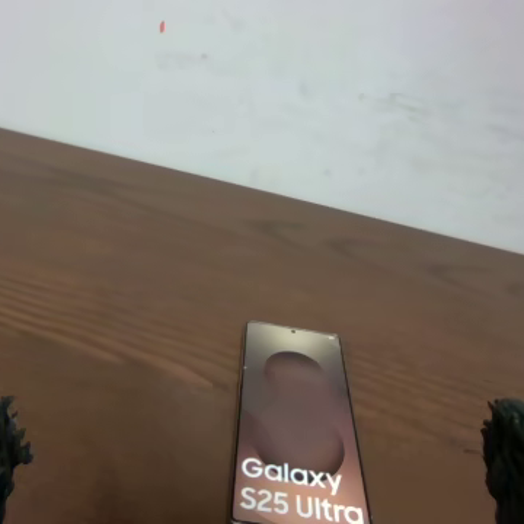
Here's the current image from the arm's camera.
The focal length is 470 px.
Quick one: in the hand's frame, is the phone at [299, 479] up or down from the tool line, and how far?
down: 15.1 cm

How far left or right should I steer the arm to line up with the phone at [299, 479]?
right: 3.4 cm

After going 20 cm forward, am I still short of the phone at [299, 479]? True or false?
false

